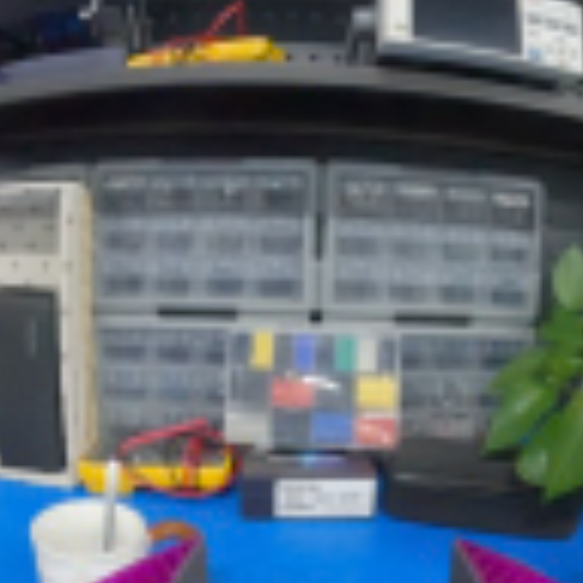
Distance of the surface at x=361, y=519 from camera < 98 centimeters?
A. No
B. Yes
B.

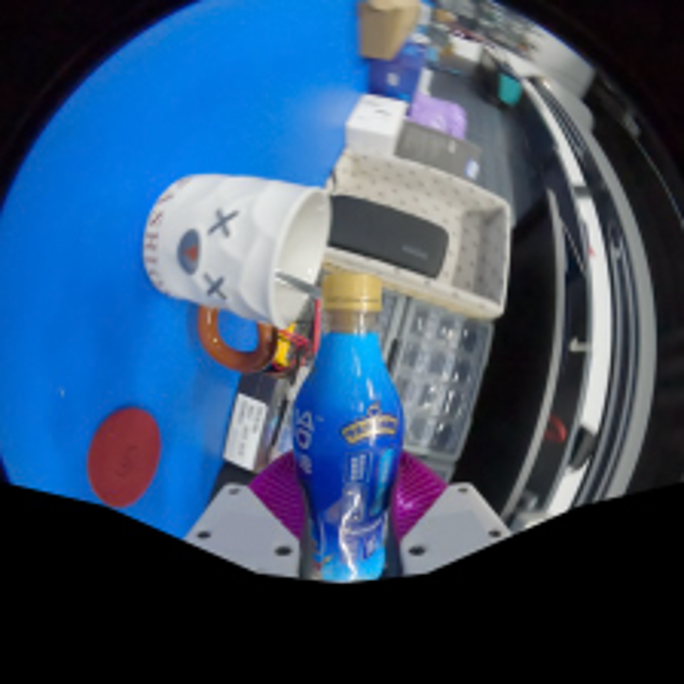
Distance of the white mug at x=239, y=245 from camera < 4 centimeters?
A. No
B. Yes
A.

